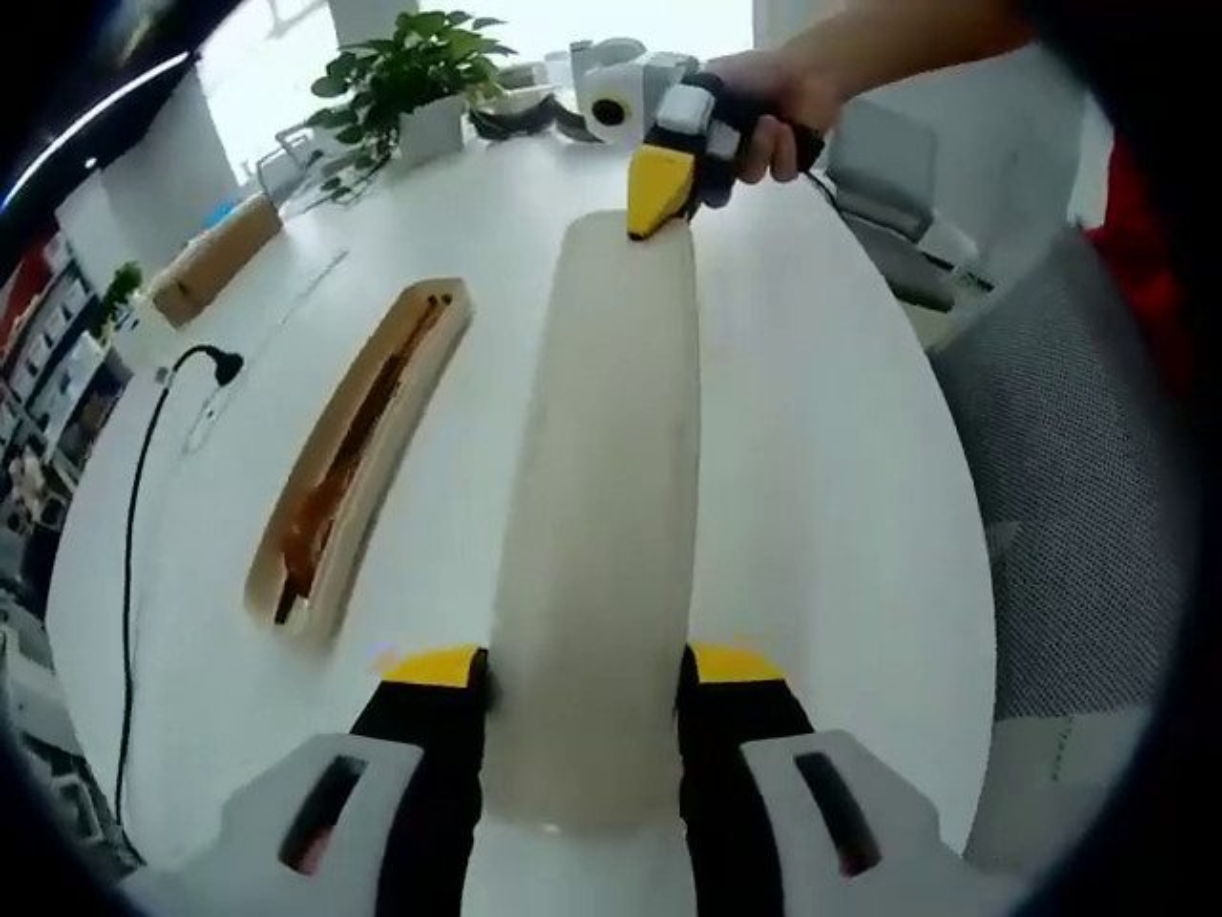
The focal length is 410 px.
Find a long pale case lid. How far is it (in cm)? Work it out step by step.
Position in the image: (596, 459)
Edges: (509, 514), (695, 528)
Span in pixels = √((695 − 509)² + (528 − 514)²) = 187 px
Real span ≈ 5.2 cm
Distance = focal length × real span / span in pixels = 410 × 5.2 / 187 = 11.4 cm
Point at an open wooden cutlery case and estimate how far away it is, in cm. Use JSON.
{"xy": [359, 457], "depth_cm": 18.7}
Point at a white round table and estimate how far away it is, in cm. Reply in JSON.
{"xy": [841, 478], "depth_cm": 17.3}
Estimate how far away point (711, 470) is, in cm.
18.2
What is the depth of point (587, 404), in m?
0.12
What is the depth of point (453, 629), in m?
0.15
